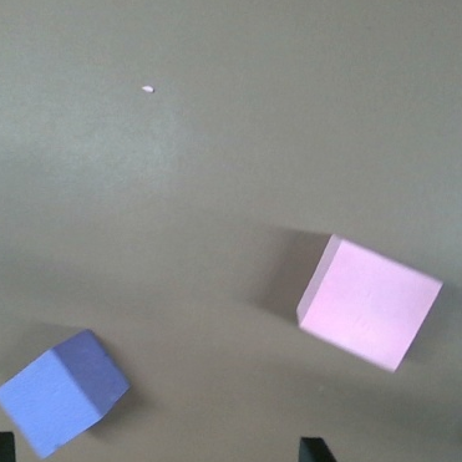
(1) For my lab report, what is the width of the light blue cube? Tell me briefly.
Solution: Looks like 5.9 centimeters.
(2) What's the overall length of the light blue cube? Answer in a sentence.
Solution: That's around 8.3 centimeters.
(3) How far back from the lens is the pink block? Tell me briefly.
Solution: Looks like 28.8 centimeters.
